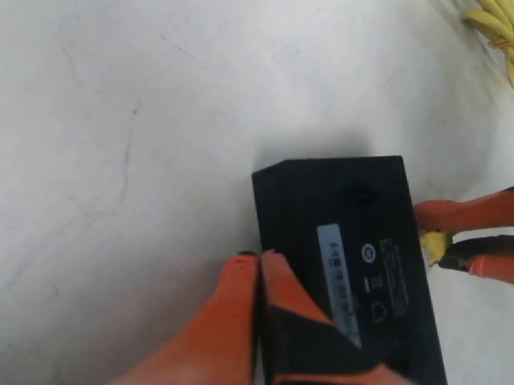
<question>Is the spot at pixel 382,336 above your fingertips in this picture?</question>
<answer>No.</answer>
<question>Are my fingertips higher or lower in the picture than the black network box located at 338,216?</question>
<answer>In the picture, the fingertips appear lower than the black network box located at 338,216.</answer>
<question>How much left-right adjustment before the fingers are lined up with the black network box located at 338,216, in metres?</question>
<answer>Best guess: 0.024 m right.</answer>
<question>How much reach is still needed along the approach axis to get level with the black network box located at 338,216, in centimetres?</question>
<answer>Roughly 0.9 cm ahead of the tips.</answer>
